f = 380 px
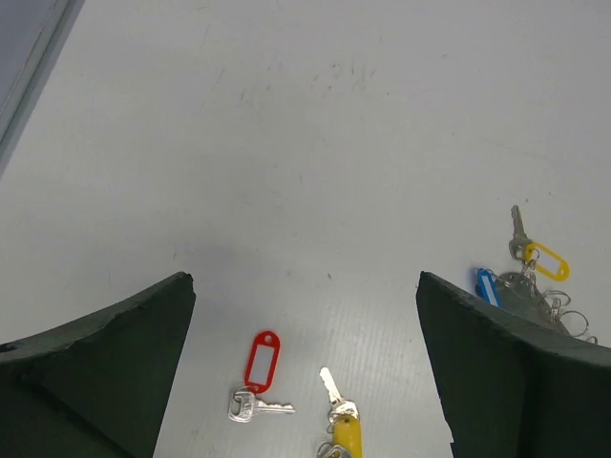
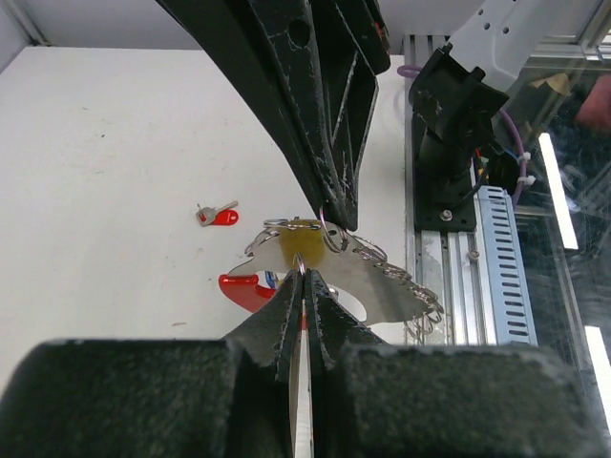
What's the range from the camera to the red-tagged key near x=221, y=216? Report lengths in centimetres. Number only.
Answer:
46.1
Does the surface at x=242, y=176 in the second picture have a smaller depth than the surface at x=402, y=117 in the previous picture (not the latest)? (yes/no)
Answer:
no
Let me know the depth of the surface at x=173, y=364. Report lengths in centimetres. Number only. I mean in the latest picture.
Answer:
3.3
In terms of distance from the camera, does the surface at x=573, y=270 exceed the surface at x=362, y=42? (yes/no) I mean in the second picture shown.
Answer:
yes
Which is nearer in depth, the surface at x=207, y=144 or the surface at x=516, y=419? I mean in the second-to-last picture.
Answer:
surface at x=516, y=419
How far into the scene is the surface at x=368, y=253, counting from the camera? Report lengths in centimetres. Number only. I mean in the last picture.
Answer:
17.2
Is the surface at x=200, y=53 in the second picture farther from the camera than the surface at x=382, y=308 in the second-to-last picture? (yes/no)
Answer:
yes
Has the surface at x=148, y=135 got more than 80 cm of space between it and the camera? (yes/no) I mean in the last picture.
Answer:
no
